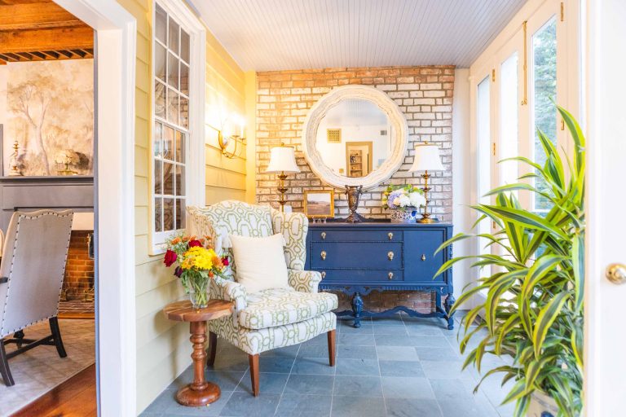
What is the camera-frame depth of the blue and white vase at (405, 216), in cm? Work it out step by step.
Opposite edges: (390, 215), (416, 215)
Real size across the line of sight ≈ 24.9 cm
Size in the image = 416 − 390 = 26 px
Focal length ≈ 370 px
Depth = focal length × real size ÷ size in the image = 370 × 24.9 ÷ 26 = 354.3 cm
